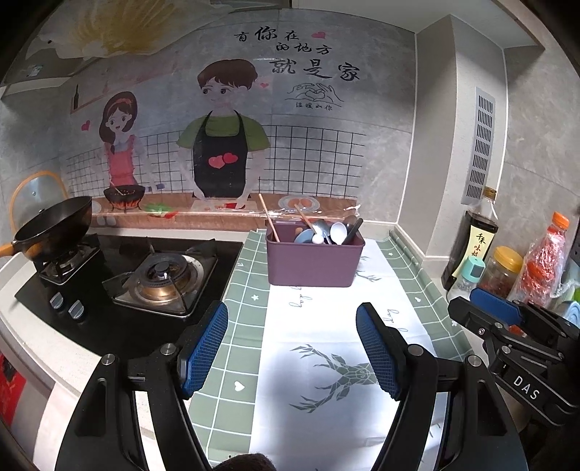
pixel (294, 89) observed depth - 18.7 in
depth to pixel (205, 209) - 25.4 in
pixel (297, 352) → pixel (272, 304) length - 4.6 in
front-most of pixel (274, 283), pixel (297, 352) - Pixel (297, 352)
measured depth of pixel (361, 430) - 7.8 in
lens-to-pixel (272, 304) distance - 16.1 in
pixel (361, 92) range from camera - 18.6 in
